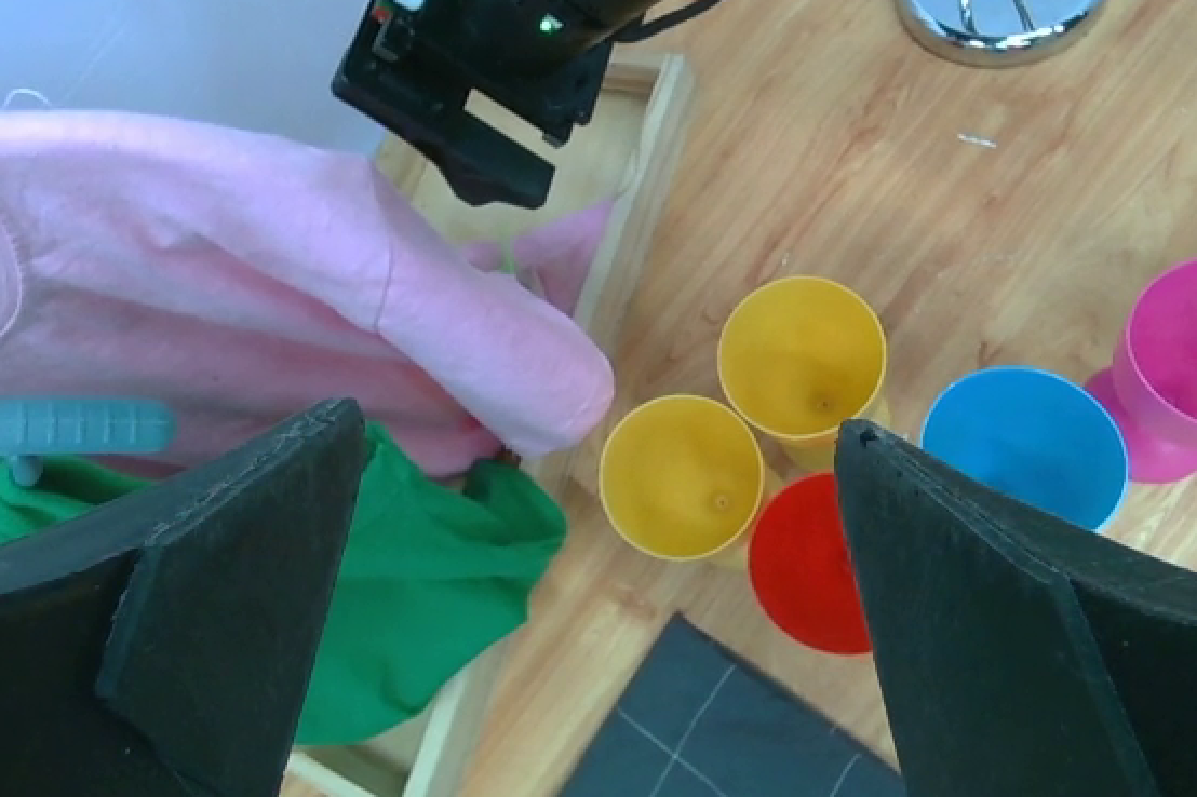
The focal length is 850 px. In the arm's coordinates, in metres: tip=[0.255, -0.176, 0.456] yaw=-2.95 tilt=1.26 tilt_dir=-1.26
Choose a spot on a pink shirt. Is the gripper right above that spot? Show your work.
Pink shirt: at (230, 275)
Where the gripper would land: (809, 572)
Offset right in the image ≈ -0.170 m
Offset up in the image ≈ 0.084 m
Image right, in the arm's axes = (cos(yaw), sin(yaw)) = (cos(-2.95), sin(-2.95)) = (-0.982, -0.190)
Image up, in the arm's axes = (-sin(yaw), cos(yaw)) = (0.190, -0.982)
Move = offset right · image right + offset up · image up = -0.170 · (-0.982, -0.190) + 0.084 · (0.190, -0.982) = (0.183, -0.050) m
Target = tip + move = (0.255, -0.176) + (0.183, -0.050) = (0.438, -0.226) m
Length of the move = √(0.183² + (-0.050)²) = 0.190 m
Lined up (within 0.02 m)? 0.190 ≥ 0.02, so no
